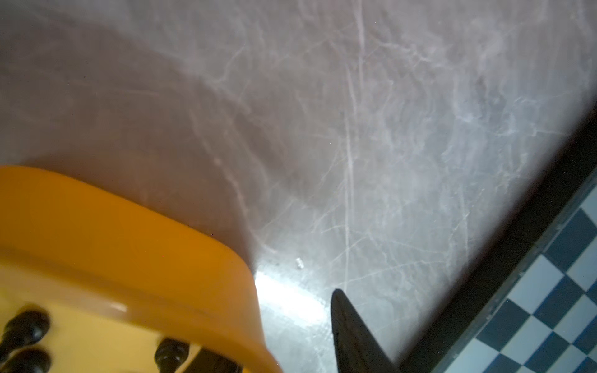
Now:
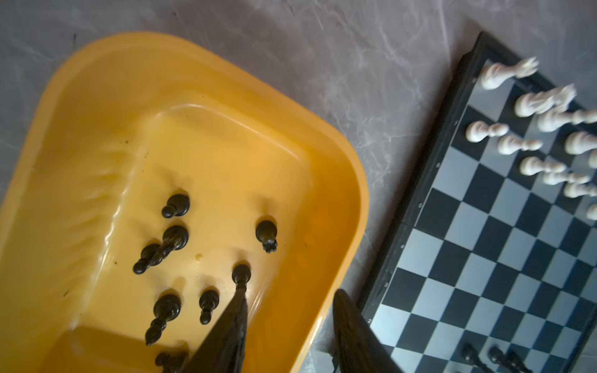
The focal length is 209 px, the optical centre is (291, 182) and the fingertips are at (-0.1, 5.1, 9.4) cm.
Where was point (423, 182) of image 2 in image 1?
[575, 198]
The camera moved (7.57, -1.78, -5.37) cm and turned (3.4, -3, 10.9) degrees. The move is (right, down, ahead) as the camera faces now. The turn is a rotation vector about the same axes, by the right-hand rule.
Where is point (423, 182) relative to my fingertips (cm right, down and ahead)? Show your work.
Match in image 1: (575, 198)
Lens distortion: small
With the camera's turn undone = (575, 198) rotated by (-3.4, 3, -10.9) degrees = (607, 153)
Disparity in x = 607 - 423 = 184 px
Pixels from centre = 607 - 291 = 316 px
Depth = (focal length * move right - pixels from centre * move ahead) / disparity = (209 * 7.57 - 316 * (-5.37)) / 184 = (1582.13 - (-1696.92)) / 184 = 3279.05 / 184 = 17.8 cm
Right of the camera = (x - centre x) * depth / focal length = (423 - 291) * 17.8 / 209 = 11.2 cm
Down from the camera = (y - centre y) * depth / focal length = (182 - 182) * 17.8 / 209 = 0.0 cm
Offset = (right, down, depth) - fingertips = (11.2, 0.0, 17.8) - (-0.1, 5.1, 9.4) = (11.3, -5.1, 8.4) cm
If I closed now, would that point be between the fingertips? no
